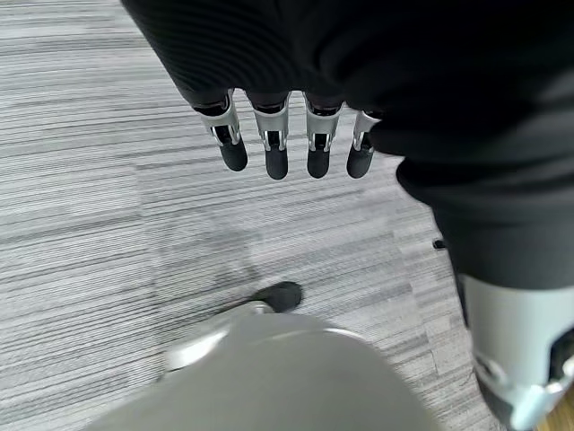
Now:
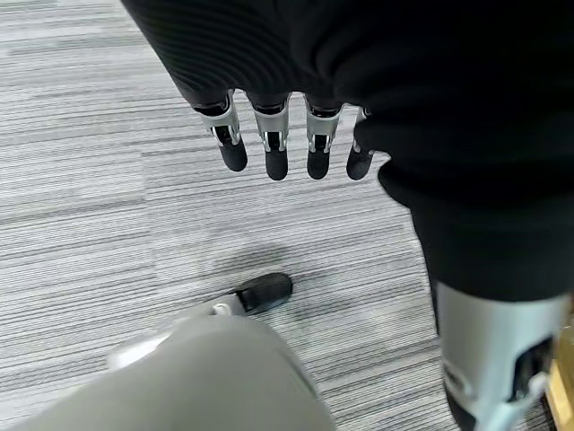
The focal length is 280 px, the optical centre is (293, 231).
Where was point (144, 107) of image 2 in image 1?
[134, 118]
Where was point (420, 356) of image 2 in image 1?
[409, 352]
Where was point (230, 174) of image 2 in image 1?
[228, 186]
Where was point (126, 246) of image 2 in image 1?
[123, 265]
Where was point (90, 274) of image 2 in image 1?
[86, 296]
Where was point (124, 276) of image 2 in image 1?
[123, 296]
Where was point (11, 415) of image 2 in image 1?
out of view
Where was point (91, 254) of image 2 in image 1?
[86, 275]
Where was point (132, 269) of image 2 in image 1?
[131, 289]
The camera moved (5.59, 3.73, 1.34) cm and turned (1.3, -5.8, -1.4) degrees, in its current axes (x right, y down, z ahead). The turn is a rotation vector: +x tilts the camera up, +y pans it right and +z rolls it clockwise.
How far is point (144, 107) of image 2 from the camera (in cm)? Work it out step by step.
In image 1: (134, 118)
Lens distortion: small
With the camera's turn undone = (134, 118) rotated by (-1.3, 5.8, 1.4) degrees = (173, 127)
Shift in x = 173 - 144 = 29 px
Pixels from centre = 173 - 293 = -120 px
Depth = (focal length * move right - pixels from centre * move ahead) / shift = (280 * 5.59 - (-120) * 1.34) / 29 = (1565.2 - (-160.8)) / 29 = 1726 / 29 = 59.5 cm
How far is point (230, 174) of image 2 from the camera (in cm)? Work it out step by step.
In image 1: (228, 186)
Lens distortion: small
With the camera's turn undone = (228, 186) rotated by (-1.3, 5.8, 1.4) degrees = (258, 192)
Shift in x = 258 - 230 = 28 px
Pixels from centre = 258 - 293 = -35 px
Depth = (focal length * move right - pixels from centre * move ahead) / shift = (280 * 5.59 - (-35) * 1.34) / 28 = (1565.2 - (-46.9)) / 28 = 1612.1 / 28 = 57.6 cm
